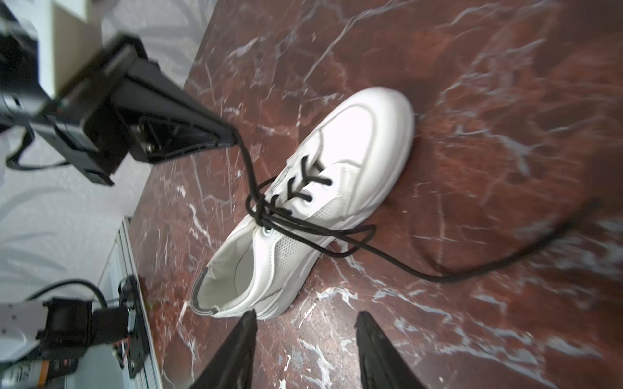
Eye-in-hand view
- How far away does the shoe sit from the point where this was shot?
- around 16.3 centimeters
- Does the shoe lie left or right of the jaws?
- right
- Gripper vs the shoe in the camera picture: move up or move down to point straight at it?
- up
